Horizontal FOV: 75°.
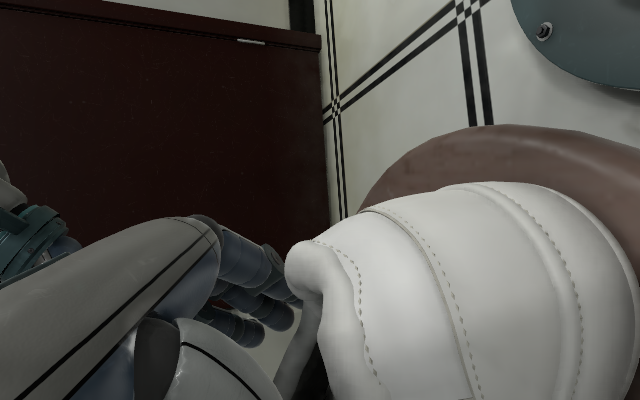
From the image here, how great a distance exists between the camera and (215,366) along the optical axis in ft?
0.25

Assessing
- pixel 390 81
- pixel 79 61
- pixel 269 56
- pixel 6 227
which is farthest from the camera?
pixel 269 56

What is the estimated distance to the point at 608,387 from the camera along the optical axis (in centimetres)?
11.7

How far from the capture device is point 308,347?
171mm

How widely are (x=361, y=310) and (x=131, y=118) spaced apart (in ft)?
4.07

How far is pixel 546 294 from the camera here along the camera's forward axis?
110 mm

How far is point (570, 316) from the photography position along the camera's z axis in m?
0.11

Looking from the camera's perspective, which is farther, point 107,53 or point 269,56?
point 269,56

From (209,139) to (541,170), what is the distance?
3.939 ft

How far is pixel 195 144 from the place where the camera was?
124.7 centimetres

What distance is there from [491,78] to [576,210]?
700 mm

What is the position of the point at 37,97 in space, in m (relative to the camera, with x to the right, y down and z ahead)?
(-0.751, -0.273, 1.101)

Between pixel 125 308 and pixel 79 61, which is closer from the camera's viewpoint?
pixel 125 308

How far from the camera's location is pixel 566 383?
11.0 centimetres

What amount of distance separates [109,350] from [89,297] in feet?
0.04

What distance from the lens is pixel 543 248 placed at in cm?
11.4

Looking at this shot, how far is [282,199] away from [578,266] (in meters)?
1.23

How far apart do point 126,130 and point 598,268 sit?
125.1cm

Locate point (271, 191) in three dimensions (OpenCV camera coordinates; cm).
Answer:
(-15.5, -2.7, 132.0)

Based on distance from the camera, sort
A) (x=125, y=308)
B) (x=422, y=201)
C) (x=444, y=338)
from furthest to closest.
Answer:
(x=422, y=201) → (x=444, y=338) → (x=125, y=308)

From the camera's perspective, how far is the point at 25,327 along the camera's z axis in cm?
6.0

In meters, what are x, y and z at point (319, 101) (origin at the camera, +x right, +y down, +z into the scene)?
(-0.002, -0.341, 1.433)

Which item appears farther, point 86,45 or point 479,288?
point 86,45
